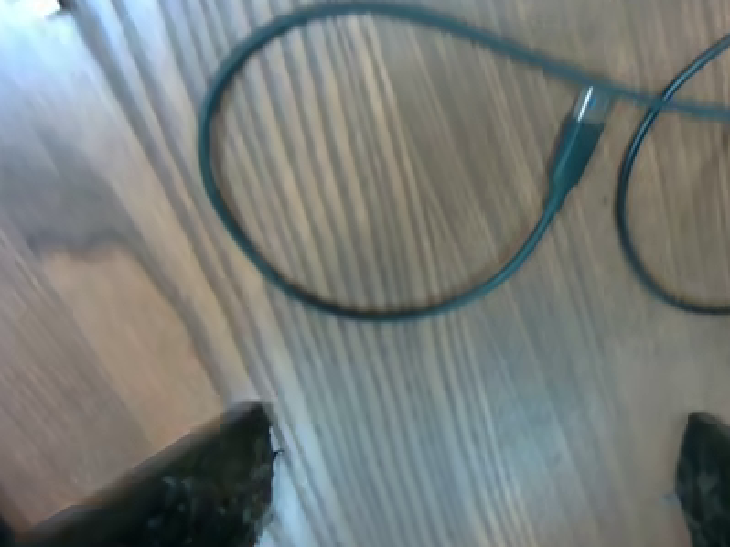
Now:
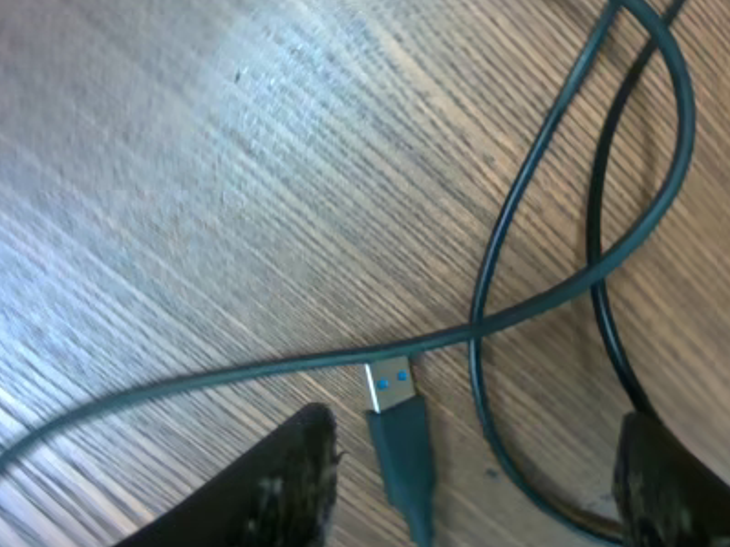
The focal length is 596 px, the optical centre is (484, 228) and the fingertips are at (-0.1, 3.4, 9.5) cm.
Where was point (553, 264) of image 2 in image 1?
[728, 95]
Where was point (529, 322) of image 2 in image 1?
[692, 122]
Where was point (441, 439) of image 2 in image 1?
[593, 161]
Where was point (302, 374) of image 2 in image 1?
[540, 68]
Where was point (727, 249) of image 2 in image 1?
out of view
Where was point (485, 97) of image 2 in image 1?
out of view
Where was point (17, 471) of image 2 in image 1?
[329, 19]
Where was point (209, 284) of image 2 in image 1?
out of view
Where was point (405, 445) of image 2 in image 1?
[577, 151]
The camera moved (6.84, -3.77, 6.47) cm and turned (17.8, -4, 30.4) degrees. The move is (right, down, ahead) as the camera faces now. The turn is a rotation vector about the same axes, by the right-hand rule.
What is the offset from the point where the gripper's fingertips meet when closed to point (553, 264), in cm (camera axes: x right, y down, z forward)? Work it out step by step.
Match in image 1: (728, 95)
Lens distortion: small
Without the rotation = (728, 95) rotated by (-17.8, 4, -30.4) degrees = (710, 160)
Parallax in x = 710 - 553 = 157 px
Pixels from centre = 710 - 484 = 226 px
Depth = (focal length * move right - pixels from centre * move ahead) / parallax = (596 * 6.84 - 226 * 6.47) / 157 = (4076.64 - 1462.22) / 157 = 2614.42 / 157 = 16.7 cm
Right of the camera = (x - centre x) * depth / focal length = (553 - 484) * 16.7 / 596 = 1.9 cm
Down from the camera = (y - centre y) * depth / focal length = (264 - 228) * 16.7 / 596 = 1.0 cm
From the fingertips = (right, down, depth) - fingertips = (1.9, 1.0, 16.7) - (-0.1, 3.4, 9.5) = (2.0, -2.4, 7.2) cm
Would closing now pinch that exact spot? no
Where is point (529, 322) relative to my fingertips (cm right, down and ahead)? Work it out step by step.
Match in image 1: (692, 122)
Lens distortion: small
Without the rotation = (692, 122) rotated by (-17.8, 4, -30.4) degrees = (696, 199)
Parallax in x = 696 - 529 = 167 px
Pixels from centre = 696 - 484 = 212 px
Depth = (focal length * move right - pixels from centre * move ahead) / parallax = (596 * 6.84 - 212 * 6.47) / 167 = (4076.64 - 1371.64) / 167 = 2705 / 167 = 16.2 cm
Right of the camera = (x - centre x) * depth / focal length = (529 - 484) * 16.2 / 596 = 1.2 cm
Down from the camera = (y - centre y) * depth / focal length = (322 - 228) * 16.2 / 596 = 2.6 cm
From the fingertips = (right, down, depth) - fingertips = (1.2, 2.6, 16.2) - (-0.1, 3.4, 9.5) = (1.3, -0.8, 6.7) cm
Would closing now pinch that exact spot? no
